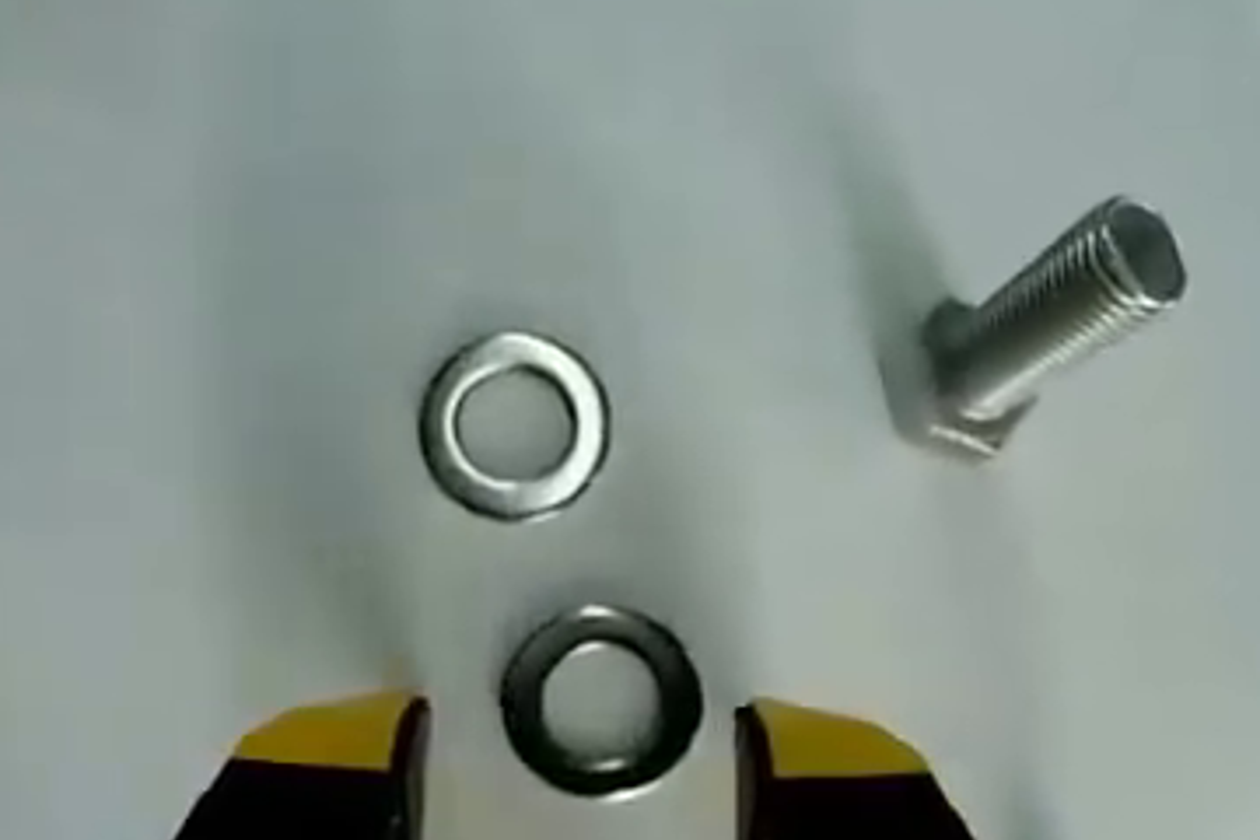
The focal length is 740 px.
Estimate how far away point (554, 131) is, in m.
0.16
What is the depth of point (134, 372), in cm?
14.5
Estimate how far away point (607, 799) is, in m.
0.12
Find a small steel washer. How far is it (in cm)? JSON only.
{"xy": [509, 351], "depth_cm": 14.4}
